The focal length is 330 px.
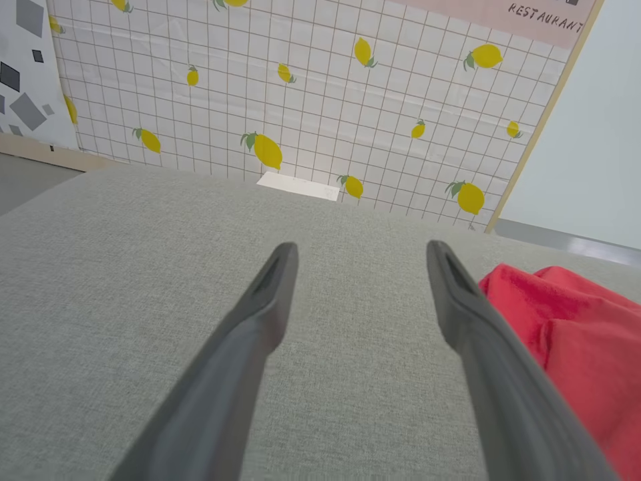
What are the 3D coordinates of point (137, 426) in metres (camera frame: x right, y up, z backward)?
(-0.097, -0.099, -0.181)

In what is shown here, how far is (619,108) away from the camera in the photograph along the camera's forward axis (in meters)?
0.862

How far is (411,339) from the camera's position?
246 millimetres

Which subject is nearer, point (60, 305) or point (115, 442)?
point (115, 442)

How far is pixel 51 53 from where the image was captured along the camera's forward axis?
0.860 meters

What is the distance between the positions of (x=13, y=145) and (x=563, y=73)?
1588mm

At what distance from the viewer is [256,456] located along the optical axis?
17.5 cm

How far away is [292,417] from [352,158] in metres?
0.789

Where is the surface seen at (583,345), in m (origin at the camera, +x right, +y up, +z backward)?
(0.177, -0.071, -0.203)

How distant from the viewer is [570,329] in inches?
8.51

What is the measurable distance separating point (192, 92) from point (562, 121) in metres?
1.081

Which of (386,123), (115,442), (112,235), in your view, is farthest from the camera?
(386,123)

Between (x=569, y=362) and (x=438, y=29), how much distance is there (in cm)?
75.3

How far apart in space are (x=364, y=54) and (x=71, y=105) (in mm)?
838

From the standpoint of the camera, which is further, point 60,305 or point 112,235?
point 112,235

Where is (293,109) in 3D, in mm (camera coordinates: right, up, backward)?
(-70, 345, -849)

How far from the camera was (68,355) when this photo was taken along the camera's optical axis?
0.208 m

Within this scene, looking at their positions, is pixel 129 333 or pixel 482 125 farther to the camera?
pixel 482 125

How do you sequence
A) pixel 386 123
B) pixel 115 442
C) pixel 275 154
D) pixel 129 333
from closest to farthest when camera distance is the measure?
pixel 115 442
pixel 129 333
pixel 386 123
pixel 275 154

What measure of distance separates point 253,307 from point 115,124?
110.1 cm

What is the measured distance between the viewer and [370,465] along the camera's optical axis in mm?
177

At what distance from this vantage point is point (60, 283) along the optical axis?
0.834ft

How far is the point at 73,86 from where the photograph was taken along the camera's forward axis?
35.82 inches
